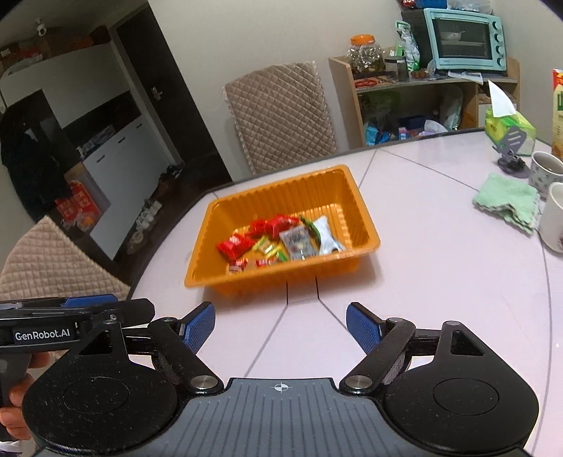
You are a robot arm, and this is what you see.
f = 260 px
At the same distance, could all of the red snack packet @ (237, 245) be captured in a frame sized to just contain the orange tray @ (329, 192)?
=> yes
If a spotlight crossed the photo starting at the right edge, would it light the green cloth @ (497, 192) before or after lighting the centre?
=> before
